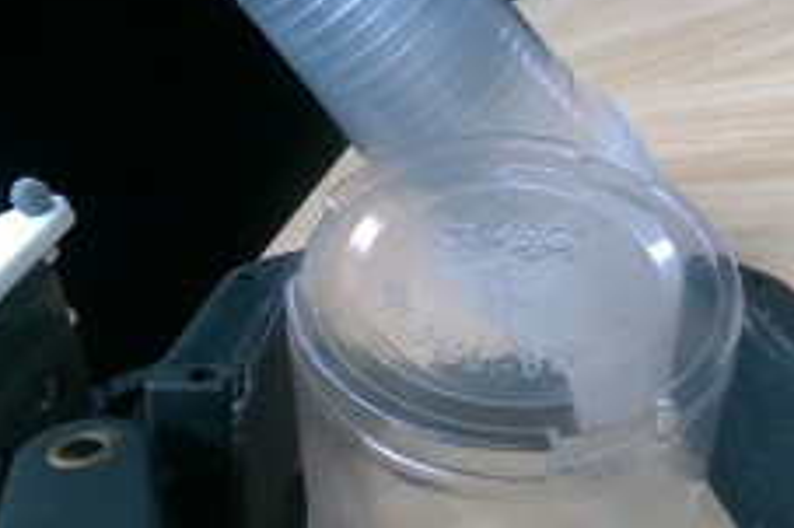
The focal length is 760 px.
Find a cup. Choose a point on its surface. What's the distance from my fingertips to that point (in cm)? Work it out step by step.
Where the fingertips would meet: at (478, 337), depth ≈ 11.2 cm
Cup: at (508, 333), depth ≈ 8.9 cm
Ahead = object depth - fingertip depth = 8.9 - 11.2 = -2.3 cm
Right of the fingertips ≈ 0.2 cm
Down from the fingertips ≈ -0.2 cm
Total distance = √(ahead² + right² + down²) = √((-2.3)² + 0.2² + (-0.2)²) = 2.3 cm
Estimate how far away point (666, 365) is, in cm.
8.5
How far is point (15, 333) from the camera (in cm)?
14.4
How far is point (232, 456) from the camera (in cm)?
7.7
